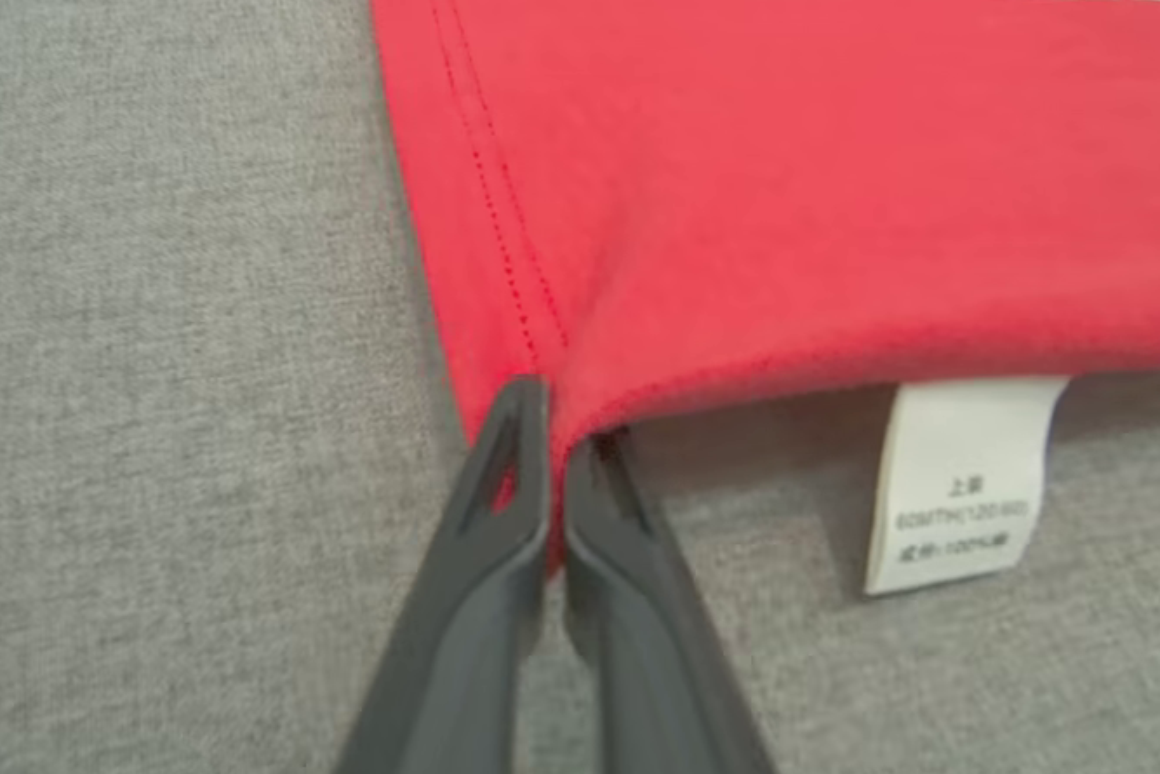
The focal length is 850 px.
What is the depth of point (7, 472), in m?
0.118
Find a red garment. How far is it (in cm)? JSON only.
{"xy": [934, 72], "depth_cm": 17.2}
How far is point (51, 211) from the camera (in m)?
0.143
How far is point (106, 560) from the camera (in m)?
0.113
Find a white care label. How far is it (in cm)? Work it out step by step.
Location: (966, 440)
Edge pixels: (955, 578), (980, 379)
Apparent size = √((980 - 955)² + (578 - 379)²) = 201 px
Real size ≈ 2.8 cm
Distance from the camera = focal length × real size / apparent size = 850 × 2.8 / 201 = 11.8 cm
